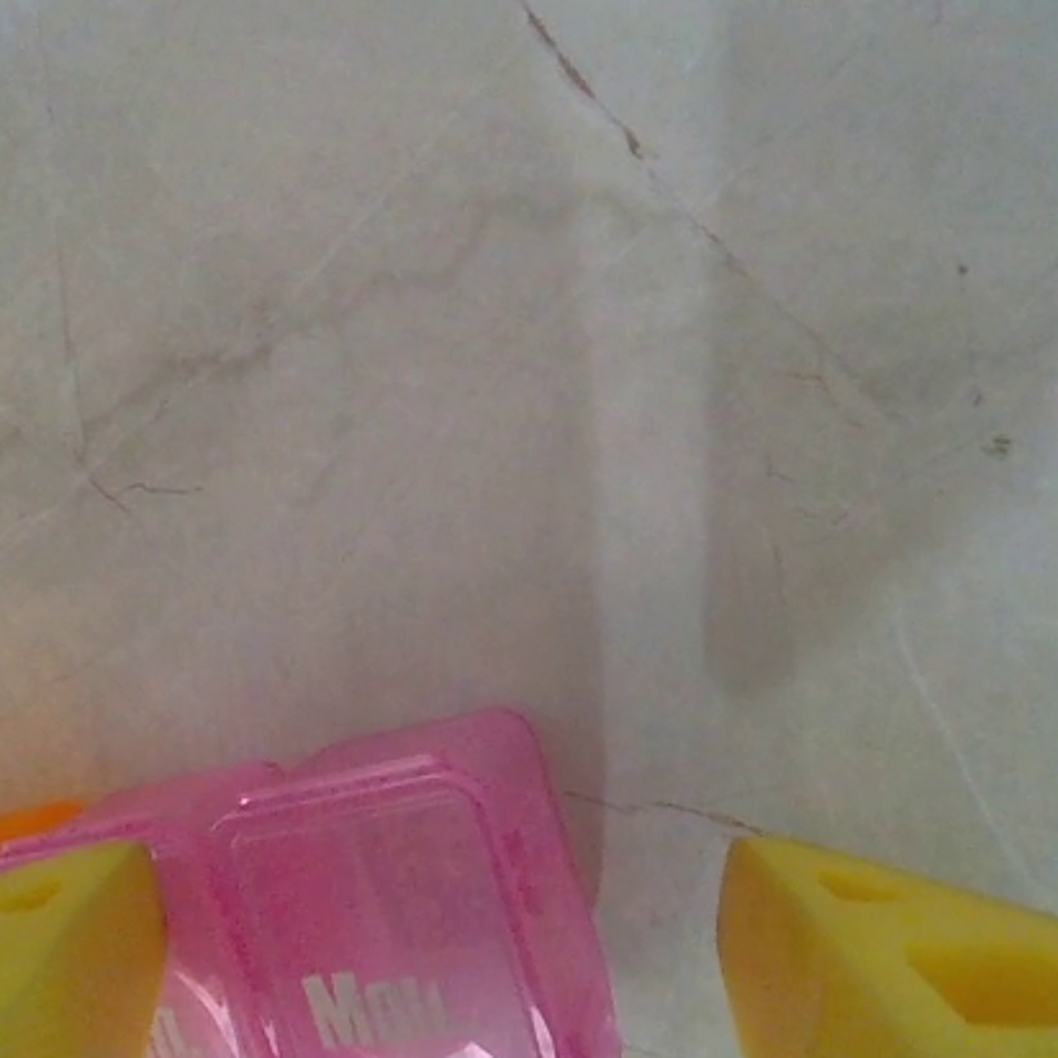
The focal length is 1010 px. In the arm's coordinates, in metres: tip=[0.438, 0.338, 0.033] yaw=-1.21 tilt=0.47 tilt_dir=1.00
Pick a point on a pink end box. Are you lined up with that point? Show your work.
Pink end box: at (389, 959)
Spot straight below the gripper: (435, 895)
Offset right in the image: about -0.003 m
Offset up in the image: about -0.004 m
Image right, in the arm's axes = (cos(yaw), sin(yaw)) = (cos(-1.21), sin(-1.21)) = (0.353, -0.936)
Image up, in the arm's axes = (-sin(yaw), cos(yaw)) = (0.936, 0.353)
Move = offset right * image right + offset up * image up = -0.003 * (0.353, -0.936) + (-0.004) * (0.936, 0.353) = (-0.005, 0.001) m
New position = tip + move = (0.438, 0.338) + (-0.005, 0.001) = (0.433, 0.339) m
Length of the move = sqrt((-0.005)^2 + 0.001^2) = 0.005 m
Lined up (within 0.02 m)? 0.005 < 0.02, so yes
